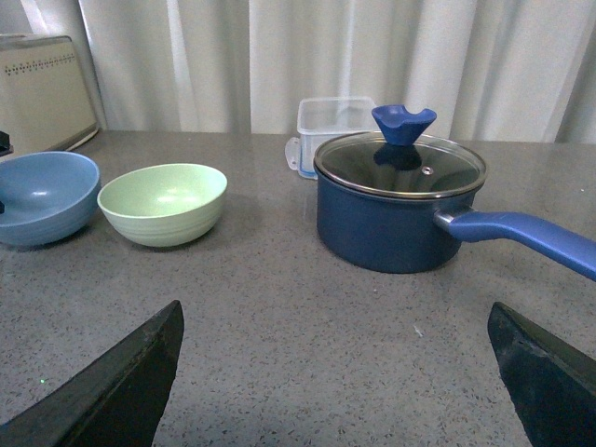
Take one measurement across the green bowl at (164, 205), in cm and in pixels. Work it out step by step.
Physical size ≈ 12.5 cm
Edge pixels: (99, 205), (223, 205)
Size in the image = 223 - 99 = 124 px
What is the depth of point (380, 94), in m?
0.698
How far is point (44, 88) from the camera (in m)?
0.604
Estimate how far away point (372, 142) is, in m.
0.418
